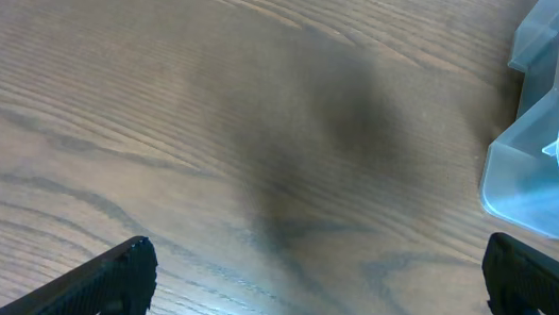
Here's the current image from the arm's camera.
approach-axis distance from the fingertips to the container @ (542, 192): 5 inches
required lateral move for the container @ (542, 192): right
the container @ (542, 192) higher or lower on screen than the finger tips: higher
